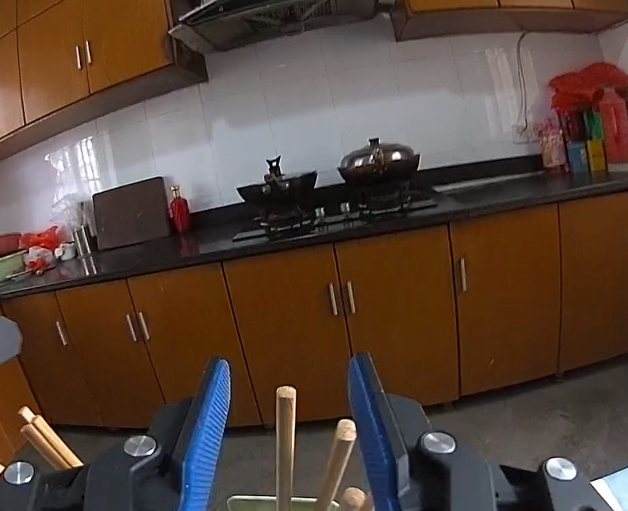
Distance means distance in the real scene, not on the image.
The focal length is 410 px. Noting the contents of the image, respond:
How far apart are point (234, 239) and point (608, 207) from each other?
1.399 metres

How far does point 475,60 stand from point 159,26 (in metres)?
1.405

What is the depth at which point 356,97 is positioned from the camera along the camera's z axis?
1781mm

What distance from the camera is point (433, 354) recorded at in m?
1.409

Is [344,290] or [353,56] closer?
[344,290]

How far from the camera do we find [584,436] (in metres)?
1.097

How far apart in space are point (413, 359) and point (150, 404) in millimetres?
1069

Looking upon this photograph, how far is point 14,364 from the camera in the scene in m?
1.543

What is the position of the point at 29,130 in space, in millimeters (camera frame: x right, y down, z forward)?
(-1367, -619, 1603)

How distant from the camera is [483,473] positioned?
68 mm

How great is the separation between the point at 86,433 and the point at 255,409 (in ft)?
2.998

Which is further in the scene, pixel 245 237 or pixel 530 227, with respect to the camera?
pixel 245 237

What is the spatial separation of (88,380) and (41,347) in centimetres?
28.2

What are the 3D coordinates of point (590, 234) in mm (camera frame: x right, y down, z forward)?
(1003, -79, 1258)

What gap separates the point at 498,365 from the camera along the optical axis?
140.6cm

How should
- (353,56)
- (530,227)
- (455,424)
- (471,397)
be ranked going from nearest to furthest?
(530,227)
(455,424)
(471,397)
(353,56)

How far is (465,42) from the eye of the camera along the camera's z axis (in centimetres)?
167.6

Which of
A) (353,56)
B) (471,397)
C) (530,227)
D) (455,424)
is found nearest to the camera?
(530,227)

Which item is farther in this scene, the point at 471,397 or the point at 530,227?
the point at 471,397

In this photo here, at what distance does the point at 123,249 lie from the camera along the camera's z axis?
1813 millimetres

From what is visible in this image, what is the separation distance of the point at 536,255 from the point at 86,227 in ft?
6.798

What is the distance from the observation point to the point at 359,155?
4.936 ft

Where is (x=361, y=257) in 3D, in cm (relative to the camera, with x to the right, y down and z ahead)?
(15.3, 0.7, 134.4)
